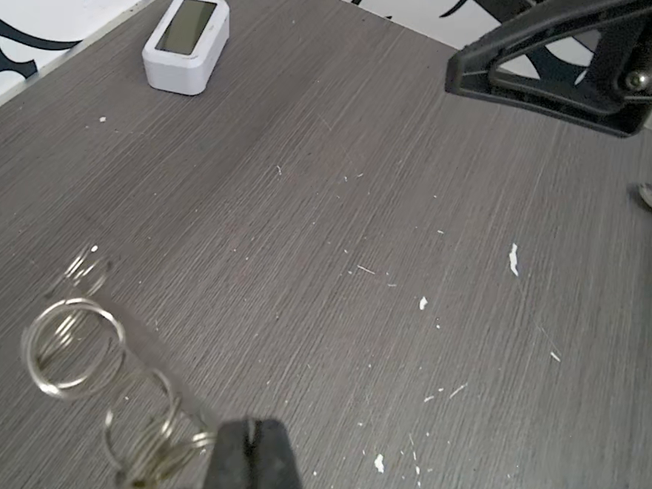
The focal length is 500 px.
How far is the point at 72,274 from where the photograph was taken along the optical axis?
430mm

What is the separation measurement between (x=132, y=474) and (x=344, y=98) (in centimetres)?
44.1

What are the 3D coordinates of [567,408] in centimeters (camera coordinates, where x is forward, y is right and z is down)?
(46.1, 18.9, 11.9)

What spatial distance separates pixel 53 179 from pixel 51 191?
0.053ft

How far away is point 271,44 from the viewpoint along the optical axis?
648 millimetres

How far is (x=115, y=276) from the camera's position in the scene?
43.7 centimetres

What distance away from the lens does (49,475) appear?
0.35 metres

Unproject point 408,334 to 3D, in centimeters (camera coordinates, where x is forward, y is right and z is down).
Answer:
(46.7, 6.8, 7.0)

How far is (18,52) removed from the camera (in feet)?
1.76

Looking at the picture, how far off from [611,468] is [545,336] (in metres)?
0.10

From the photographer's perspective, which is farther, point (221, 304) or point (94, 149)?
point (94, 149)

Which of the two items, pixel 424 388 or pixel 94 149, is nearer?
pixel 424 388

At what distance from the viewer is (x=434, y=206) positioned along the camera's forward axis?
549 mm

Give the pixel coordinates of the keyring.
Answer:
(72, 345)

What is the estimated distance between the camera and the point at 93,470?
36.0 centimetres

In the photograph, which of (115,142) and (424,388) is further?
(115,142)

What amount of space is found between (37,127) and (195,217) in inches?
8.55

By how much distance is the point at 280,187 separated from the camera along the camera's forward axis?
524mm
